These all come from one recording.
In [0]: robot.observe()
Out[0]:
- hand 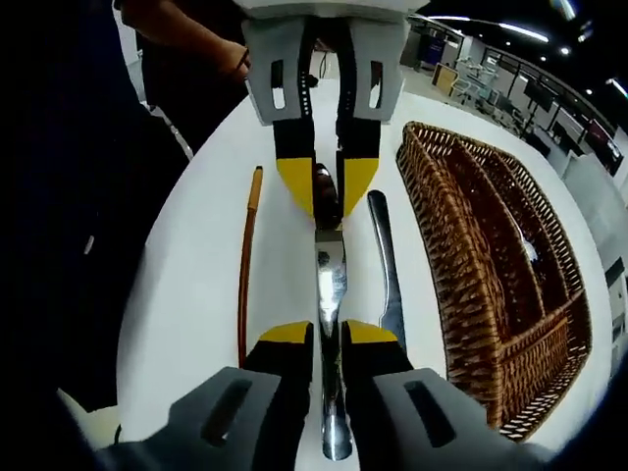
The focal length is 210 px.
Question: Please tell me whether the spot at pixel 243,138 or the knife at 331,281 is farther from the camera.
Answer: spot at pixel 243,138

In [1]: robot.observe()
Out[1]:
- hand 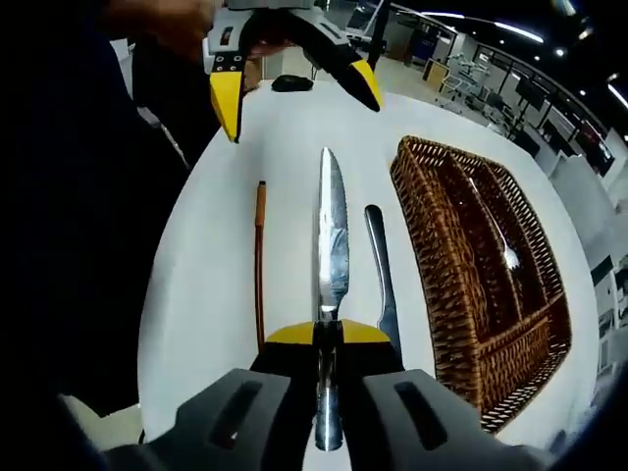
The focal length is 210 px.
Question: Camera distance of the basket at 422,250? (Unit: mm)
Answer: 191

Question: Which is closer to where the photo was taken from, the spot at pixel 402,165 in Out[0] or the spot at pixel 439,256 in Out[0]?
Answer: spot at pixel 439,256 in Out[0]

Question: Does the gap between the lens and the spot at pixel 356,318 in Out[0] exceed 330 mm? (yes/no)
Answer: No

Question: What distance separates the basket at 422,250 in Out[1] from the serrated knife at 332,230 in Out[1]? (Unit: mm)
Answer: 108

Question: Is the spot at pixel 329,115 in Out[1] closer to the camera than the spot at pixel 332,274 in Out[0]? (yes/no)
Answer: No

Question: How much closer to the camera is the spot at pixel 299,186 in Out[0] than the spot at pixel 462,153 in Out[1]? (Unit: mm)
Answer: 134

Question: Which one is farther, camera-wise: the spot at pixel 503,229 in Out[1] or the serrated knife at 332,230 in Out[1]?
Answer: spot at pixel 503,229 in Out[1]

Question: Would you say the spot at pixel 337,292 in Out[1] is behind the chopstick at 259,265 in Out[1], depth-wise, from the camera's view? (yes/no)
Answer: No

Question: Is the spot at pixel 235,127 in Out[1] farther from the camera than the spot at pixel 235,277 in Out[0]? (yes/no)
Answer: No

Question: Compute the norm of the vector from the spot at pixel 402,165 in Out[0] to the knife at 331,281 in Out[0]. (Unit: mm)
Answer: 173

